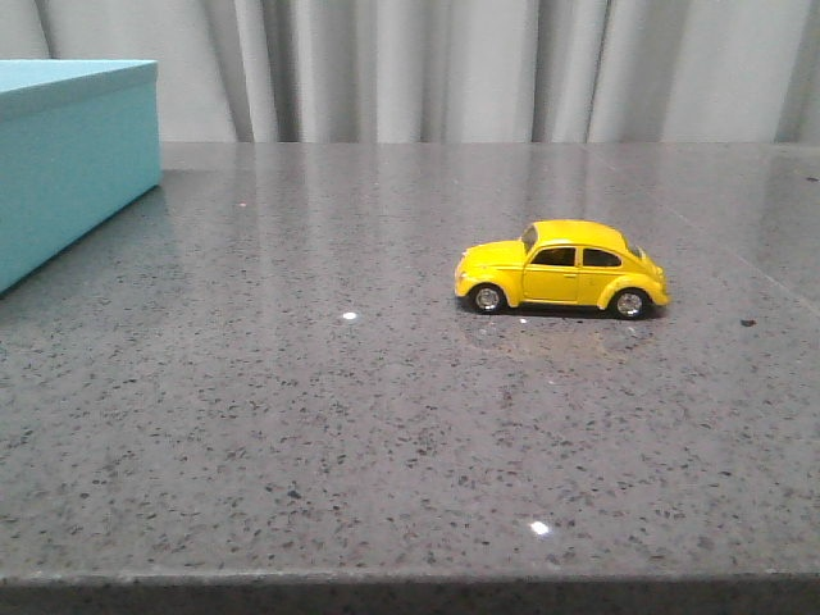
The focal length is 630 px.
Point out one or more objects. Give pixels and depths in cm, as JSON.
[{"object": "yellow toy beetle car", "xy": [591, 264], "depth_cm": 30.4}, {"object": "white pleated curtain", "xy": [232, 71], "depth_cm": 79.1}]
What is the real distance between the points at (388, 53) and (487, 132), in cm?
14.6
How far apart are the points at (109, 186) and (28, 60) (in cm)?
37.4
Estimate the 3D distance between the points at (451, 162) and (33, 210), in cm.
53.6
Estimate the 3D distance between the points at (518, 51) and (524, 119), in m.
0.075
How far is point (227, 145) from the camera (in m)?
0.752
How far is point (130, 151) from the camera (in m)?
0.484
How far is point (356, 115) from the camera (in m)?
0.836
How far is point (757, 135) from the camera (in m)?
0.759
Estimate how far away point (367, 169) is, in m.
0.872
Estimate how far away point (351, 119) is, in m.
0.825
